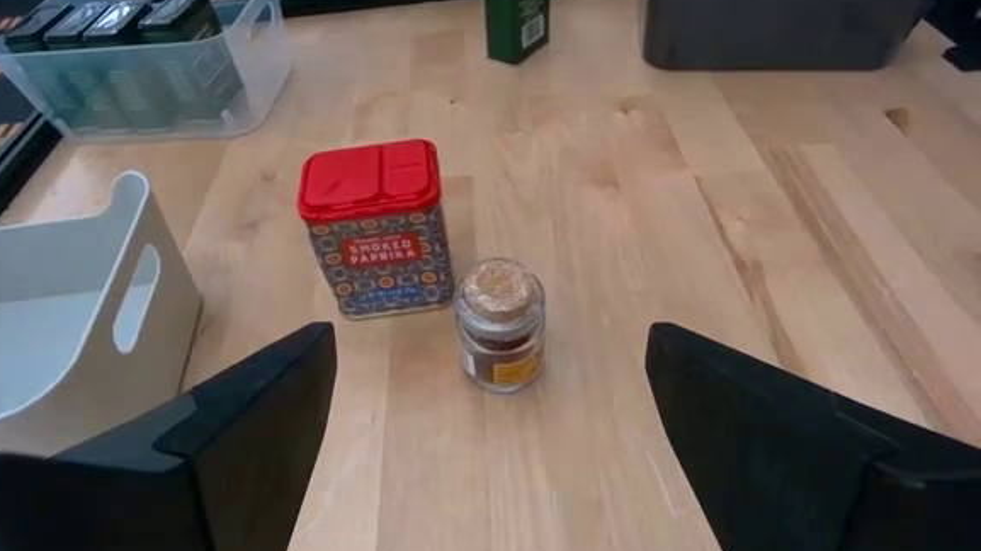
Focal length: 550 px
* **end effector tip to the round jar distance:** 12.0cm.
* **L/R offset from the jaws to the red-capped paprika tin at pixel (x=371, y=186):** 4.2cm to the left.
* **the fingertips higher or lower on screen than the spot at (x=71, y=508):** Higher.
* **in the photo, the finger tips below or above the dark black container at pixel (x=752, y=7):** Below.
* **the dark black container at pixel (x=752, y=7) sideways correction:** 20.7cm to the right.
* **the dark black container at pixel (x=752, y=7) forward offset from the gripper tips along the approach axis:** 32.5cm.
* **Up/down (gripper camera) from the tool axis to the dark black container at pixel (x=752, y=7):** Up.
